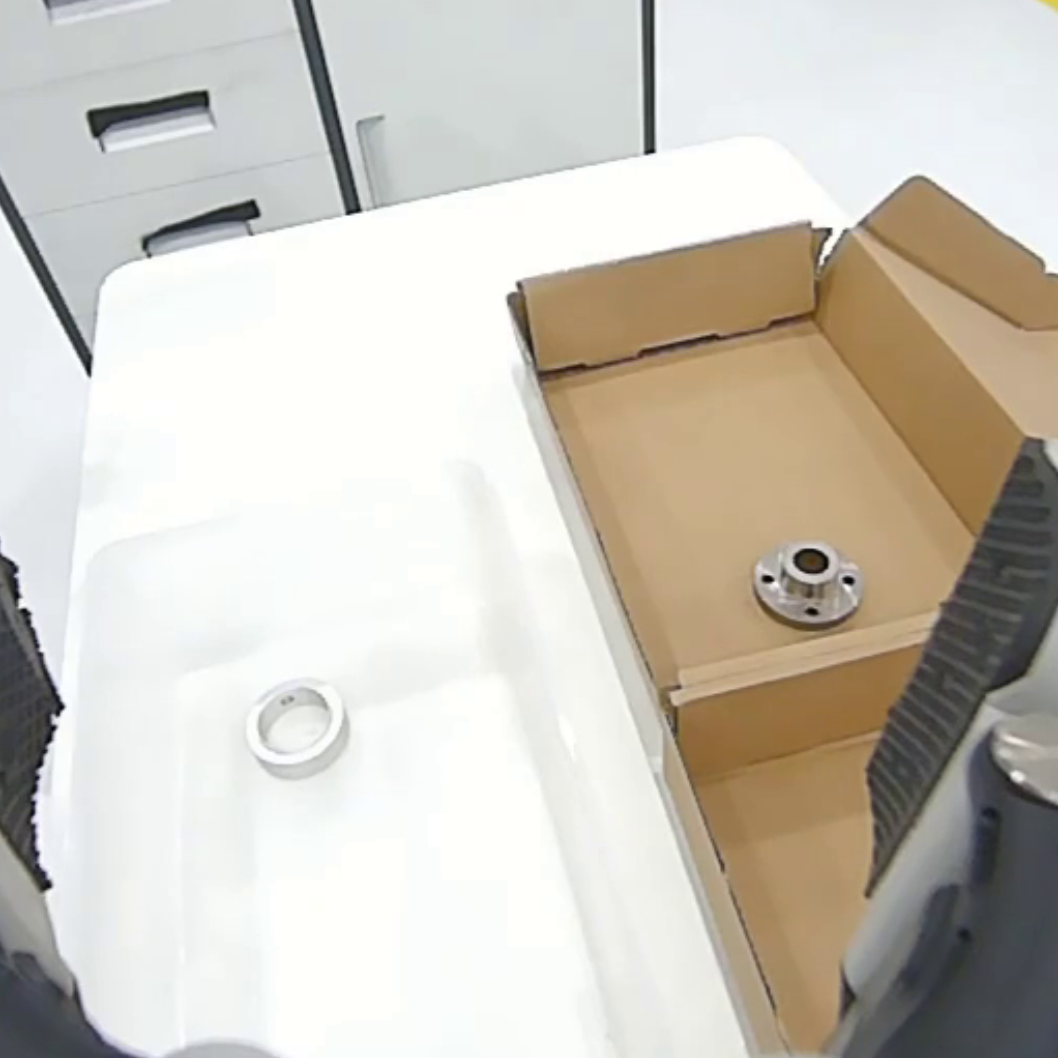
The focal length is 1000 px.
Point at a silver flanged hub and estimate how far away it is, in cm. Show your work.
Pixel: (808, 586)
Edges: (754, 583), (862, 583)
Size in pixels = 862 − 754 = 108 px
Physical size ≈ 5.7 cm
Distance = focal length × physical size / size in pixels = 1000 × 5.7 / 108 = 52.8 cm
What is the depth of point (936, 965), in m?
0.07
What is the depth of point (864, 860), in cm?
43.0
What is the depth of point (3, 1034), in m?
0.07
